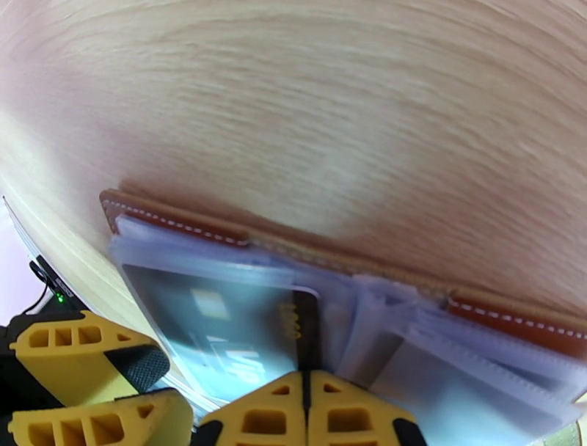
<question>Please report the distance between the lens and pixel (255, 424). (Unit: cm)</question>
<answer>7.1</answer>
<question>Please report the distance between the lens and pixel (491, 149). (Unit: cm)</question>
<answer>3.7</answer>
<question>Please report the distance between the lens and pixel (184, 209). (Unit: cm)</question>
<answer>7.5</answer>
<question>Please report the distance between the lens and pixel (149, 413). (Unit: cm)</question>
<answer>7.0</answer>
<question>Please report the distance between the lens and pixel (254, 313). (Unit: cm)</question>
<answer>7.8</answer>
<question>Please report the distance between the lens and pixel (276, 337). (Unit: cm)</question>
<answer>8.2</answer>
<question>Give me the depth of pixel (373, 402). (Unit: cm)</question>
<answer>6.9</answer>
<question>I want to know how far pixel (276, 337) is from pixel (255, 424). (Unit: cm)</question>
<answer>2.6</answer>
